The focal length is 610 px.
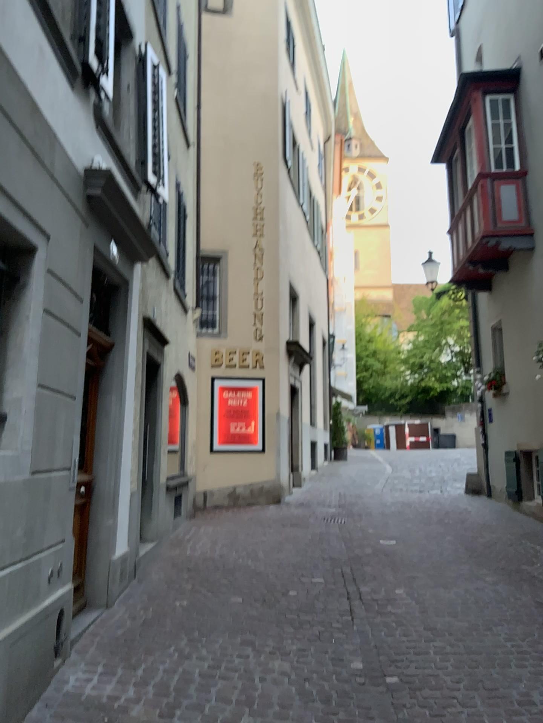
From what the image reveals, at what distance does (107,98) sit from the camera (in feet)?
13.6

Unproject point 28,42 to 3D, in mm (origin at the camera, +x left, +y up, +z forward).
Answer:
(1143, 1485, 2846)

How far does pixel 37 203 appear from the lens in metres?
2.96

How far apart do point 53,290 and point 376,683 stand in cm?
286

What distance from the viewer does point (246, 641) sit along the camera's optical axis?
4008 mm

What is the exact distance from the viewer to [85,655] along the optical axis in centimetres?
365

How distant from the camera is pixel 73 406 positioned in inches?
146

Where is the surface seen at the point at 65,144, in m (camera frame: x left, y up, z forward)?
(1.16, 1.21, 3.41)

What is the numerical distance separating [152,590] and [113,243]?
8.98 feet

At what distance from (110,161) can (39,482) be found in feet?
7.72

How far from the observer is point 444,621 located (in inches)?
177

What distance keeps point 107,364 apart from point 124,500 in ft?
3.67

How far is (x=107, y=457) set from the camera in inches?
185

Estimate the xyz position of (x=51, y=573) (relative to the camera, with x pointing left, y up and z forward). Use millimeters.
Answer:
(1219, -1177, 3346)

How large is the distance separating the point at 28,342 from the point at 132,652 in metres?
2.07

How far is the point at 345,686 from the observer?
3.46 meters

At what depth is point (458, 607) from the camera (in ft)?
15.6
